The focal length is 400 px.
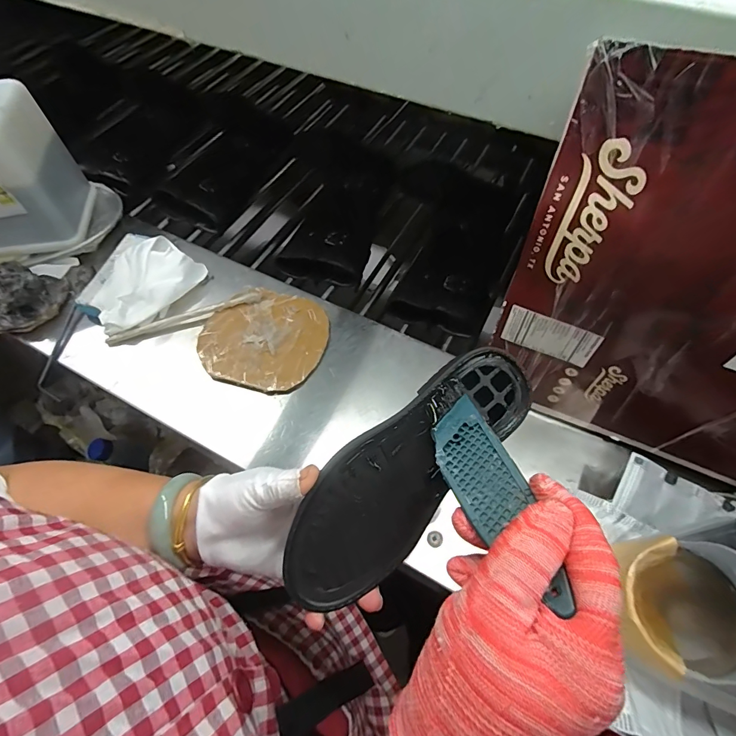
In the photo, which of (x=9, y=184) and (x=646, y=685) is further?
(x=9, y=184)

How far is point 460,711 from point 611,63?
12.89 inches

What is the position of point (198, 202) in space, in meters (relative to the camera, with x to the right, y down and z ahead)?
(-0.269, -0.262, 0.633)

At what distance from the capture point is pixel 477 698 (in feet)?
0.48

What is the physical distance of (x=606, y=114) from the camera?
24.4 centimetres

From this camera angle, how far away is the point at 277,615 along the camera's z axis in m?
0.38

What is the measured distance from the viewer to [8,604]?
0.19 metres

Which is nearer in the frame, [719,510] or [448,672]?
[448,672]

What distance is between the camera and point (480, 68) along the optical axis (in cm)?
27.4

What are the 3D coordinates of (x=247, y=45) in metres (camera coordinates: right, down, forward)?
(-0.101, -0.270, 0.334)

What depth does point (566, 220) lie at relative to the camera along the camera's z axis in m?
0.29

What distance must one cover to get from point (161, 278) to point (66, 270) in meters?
0.15

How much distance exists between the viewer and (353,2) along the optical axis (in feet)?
0.91

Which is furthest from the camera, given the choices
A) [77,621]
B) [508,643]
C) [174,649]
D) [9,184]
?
[9,184]

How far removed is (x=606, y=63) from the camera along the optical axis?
0.744 ft

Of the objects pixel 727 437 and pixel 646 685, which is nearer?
pixel 646 685

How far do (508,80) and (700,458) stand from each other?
0.40 meters

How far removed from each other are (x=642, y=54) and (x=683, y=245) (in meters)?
0.12

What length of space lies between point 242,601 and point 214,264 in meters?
0.44

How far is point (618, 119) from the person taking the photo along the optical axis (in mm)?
242

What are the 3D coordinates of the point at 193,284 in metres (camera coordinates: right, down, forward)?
(-0.235, -0.113, 0.540)

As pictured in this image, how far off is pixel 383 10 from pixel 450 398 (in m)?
0.27

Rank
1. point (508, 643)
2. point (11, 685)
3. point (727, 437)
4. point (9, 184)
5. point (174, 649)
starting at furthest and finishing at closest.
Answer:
point (9, 184), point (727, 437), point (174, 649), point (11, 685), point (508, 643)
